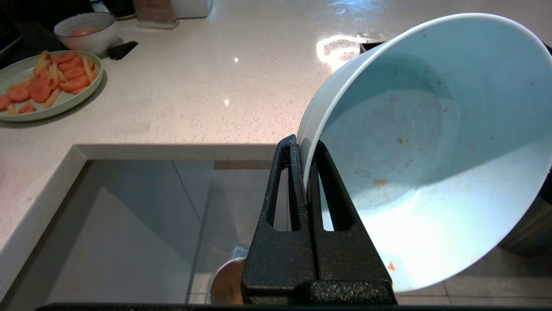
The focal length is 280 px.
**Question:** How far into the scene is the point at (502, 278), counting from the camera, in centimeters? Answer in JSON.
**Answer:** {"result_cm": 102.5}

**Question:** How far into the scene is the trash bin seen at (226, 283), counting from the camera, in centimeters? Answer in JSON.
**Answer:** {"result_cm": 80.9}

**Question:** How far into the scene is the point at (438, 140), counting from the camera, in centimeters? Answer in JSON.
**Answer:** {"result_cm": 20.1}

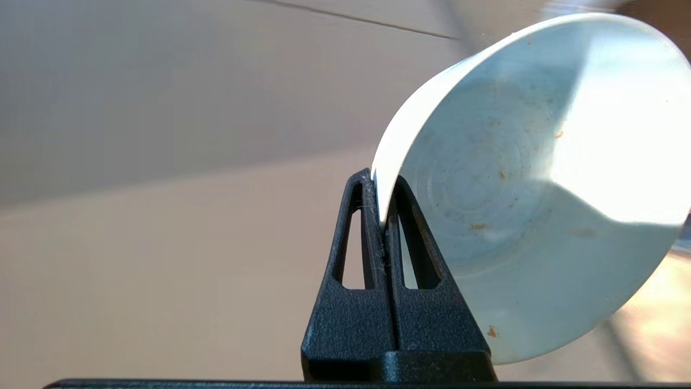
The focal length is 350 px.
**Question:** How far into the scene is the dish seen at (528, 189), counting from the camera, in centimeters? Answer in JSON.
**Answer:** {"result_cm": 18.1}

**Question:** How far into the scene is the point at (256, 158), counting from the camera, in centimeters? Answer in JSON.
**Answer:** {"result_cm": 33.7}

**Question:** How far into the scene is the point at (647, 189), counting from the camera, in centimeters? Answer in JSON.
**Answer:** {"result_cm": 16.1}

